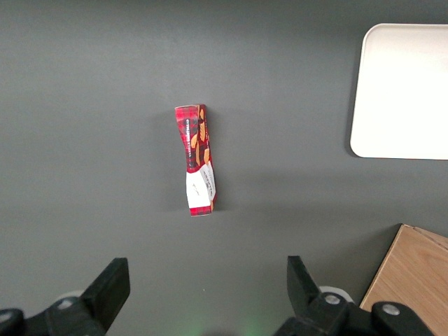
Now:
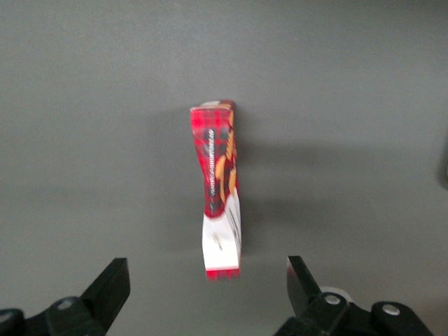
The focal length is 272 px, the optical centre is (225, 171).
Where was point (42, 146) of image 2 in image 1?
[80, 141]
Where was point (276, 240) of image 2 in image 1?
[241, 199]
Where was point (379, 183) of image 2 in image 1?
[306, 154]
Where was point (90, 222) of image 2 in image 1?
[112, 193]
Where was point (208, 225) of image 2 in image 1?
[189, 178]
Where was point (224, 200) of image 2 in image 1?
[199, 164]
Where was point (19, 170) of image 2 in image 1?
[64, 158]
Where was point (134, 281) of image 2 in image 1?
[143, 236]
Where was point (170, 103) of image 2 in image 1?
[163, 108]
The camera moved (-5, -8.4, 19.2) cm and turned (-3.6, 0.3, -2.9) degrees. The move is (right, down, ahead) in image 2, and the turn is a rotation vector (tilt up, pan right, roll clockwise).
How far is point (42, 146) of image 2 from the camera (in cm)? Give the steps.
Match in image 1: (80, 141)
Lens distortion: small
Corrected for the turn = (80, 141) rotated by (3.6, -0.3, 2.9) degrees = (79, 116)
Disparity in x = 79 - 42 = 37 px
Pixels from centre = 79 - 225 = -146 px
Depth = (focal length * move right - pixels from centre * move ahead) / disparity = (272 * (-5) - (-146) * 19.2) / 37 = (-1360 - (-2803.2)) / 37 = 1443.2 / 37 = 39.0 cm
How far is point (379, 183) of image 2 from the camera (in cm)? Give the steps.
Match in image 1: (306, 154)
Lens distortion: small
Corrected for the turn = (306, 154) rotated by (3.6, -0.3, 2.9) degrees = (306, 141)
Disparity in x = 306 - 379 = -73 px
Pixels from centre = 306 - 225 = 81 px
Depth = (focal length * move right - pixels from centre * move ahead) / disparity = (272 * (-5) - 81 * 19.2) / (-73) = (-1360 - 1555.2) / (-73) = -2915.2 / (-73) = 39.9 cm
